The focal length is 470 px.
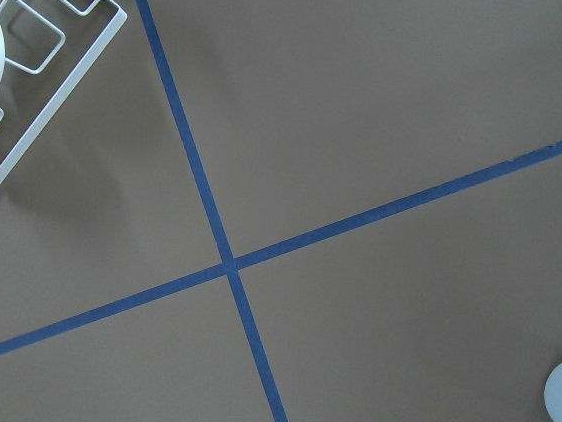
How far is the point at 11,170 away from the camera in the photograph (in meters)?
0.41

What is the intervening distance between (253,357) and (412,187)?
18.5 cm

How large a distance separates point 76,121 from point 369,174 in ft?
0.84

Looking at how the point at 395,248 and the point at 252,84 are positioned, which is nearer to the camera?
the point at 395,248

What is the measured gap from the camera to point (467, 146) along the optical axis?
1.191ft

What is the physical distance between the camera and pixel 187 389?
14.86 inches

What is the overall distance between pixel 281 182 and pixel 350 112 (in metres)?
0.08

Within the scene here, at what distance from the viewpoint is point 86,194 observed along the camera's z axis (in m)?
0.40

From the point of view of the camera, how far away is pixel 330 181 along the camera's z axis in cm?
37.4

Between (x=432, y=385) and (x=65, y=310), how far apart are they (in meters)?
0.30

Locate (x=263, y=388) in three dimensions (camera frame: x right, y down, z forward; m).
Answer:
(-0.014, 0.141, 0.370)

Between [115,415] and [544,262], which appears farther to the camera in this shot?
[115,415]

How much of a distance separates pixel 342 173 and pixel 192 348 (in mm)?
187

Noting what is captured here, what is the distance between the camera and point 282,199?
1.241ft

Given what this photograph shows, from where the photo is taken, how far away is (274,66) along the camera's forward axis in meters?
0.39

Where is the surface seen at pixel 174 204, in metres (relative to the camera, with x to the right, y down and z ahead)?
(-0.089, -0.005, 0.389)

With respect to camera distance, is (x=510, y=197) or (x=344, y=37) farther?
(x=344, y=37)

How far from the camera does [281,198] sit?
378mm

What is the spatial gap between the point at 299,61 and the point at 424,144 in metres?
0.12

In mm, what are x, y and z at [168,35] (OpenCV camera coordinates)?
(-98, -152, 401)

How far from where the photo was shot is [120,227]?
0.39m
